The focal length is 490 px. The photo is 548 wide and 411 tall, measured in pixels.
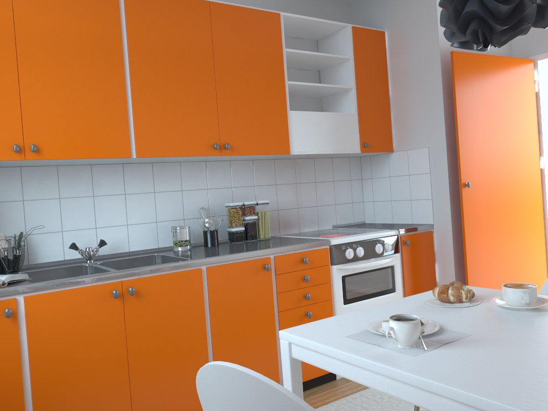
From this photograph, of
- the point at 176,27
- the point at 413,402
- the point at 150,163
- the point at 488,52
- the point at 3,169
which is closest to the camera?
the point at 413,402

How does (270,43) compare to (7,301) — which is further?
(270,43)

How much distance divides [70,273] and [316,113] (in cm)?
186

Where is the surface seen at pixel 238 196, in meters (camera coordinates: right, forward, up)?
(-0.25, 3.40, 0.06)

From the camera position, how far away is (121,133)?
8.43 ft

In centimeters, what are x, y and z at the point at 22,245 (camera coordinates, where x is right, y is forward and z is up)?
(-131, 253, -21)

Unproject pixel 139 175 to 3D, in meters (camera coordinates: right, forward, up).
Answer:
(-0.83, 2.99, 0.18)

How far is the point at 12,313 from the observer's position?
1.99 m

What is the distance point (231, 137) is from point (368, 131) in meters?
1.17

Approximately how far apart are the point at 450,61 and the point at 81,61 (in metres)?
2.44

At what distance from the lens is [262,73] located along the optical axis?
3100 millimetres

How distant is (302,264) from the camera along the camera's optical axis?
9.37 ft

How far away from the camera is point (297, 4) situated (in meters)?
3.74

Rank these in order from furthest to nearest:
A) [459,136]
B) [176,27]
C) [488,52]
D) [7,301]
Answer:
[488,52], [459,136], [176,27], [7,301]

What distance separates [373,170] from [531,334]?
9.18ft

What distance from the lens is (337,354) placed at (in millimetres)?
1223

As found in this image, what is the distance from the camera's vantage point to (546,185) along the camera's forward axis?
12.3 ft

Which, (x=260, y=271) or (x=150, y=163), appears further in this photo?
(x=150, y=163)

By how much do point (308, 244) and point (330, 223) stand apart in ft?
3.36

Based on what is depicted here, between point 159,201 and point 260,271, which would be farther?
point 159,201

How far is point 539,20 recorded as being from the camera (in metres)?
1.15

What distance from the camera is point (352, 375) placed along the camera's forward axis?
120 cm

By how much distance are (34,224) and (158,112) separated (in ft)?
2.99
